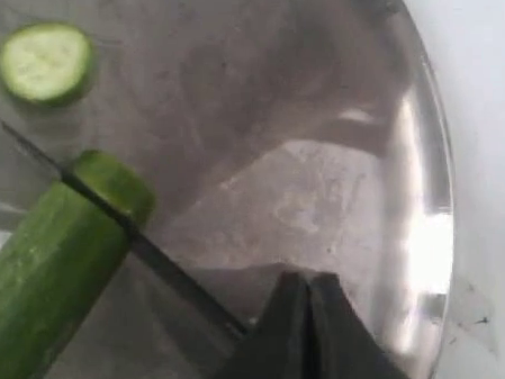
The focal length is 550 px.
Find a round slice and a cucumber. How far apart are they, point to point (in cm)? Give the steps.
Round slice: pixel (48, 61), depth ~ 14.9 cm
Cucumber: pixel (33, 286), depth ~ 13.0 cm
Gap in the image plane ~ 5.6 cm
Depth gap = 14.9 - 13.0 = 1.9 cm
Distance = sqrt(gap in the image plane**2 + depth gap**2) = sqrt(5.6**2 + 1.9**2) = 5.9 cm
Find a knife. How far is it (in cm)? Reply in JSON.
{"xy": [174, 271], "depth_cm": 17.3}
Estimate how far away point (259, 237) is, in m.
0.19
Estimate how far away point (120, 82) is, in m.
0.16
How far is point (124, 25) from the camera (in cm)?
16.5
